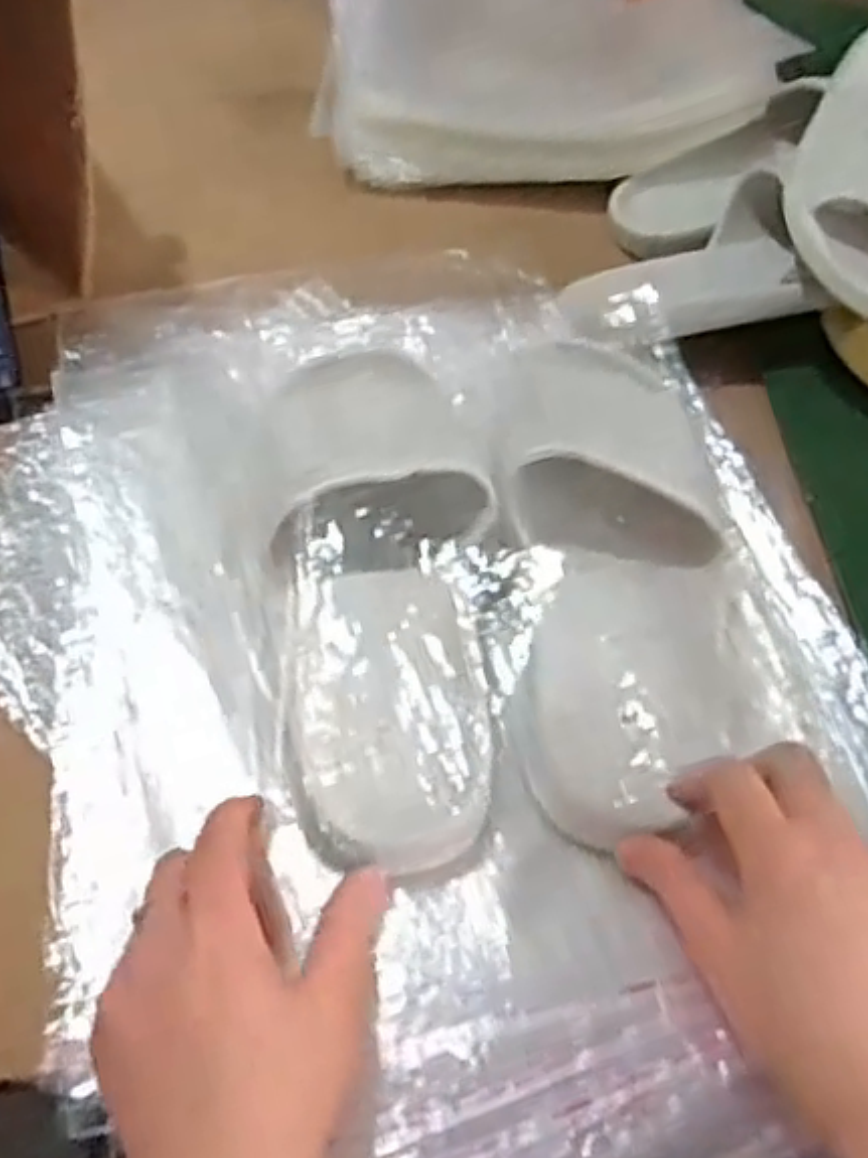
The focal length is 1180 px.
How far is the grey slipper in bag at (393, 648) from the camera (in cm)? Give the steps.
Edge pixels: (377, 351), (396, 879)
Actual size ≈ 24.6 cm
Size in pixels = sqrt((396 - 377)^2 + (879 - 351)^2) = 528 px
Depth = focal length * actual size / size in pixels = 1180 * 24.6 / 528 = 55.0 cm
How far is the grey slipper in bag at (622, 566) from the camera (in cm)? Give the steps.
Edge pixels: (540, 345), (676, 824)
Actual size ≈ 23.8 cm
Size in pixels = sqrt((676 - 540)^2 + (824 - 345)^2) = 498 px
Depth = focal length * actual size / size in pixels = 1180 * 23.8 / 498 = 56.4 cm
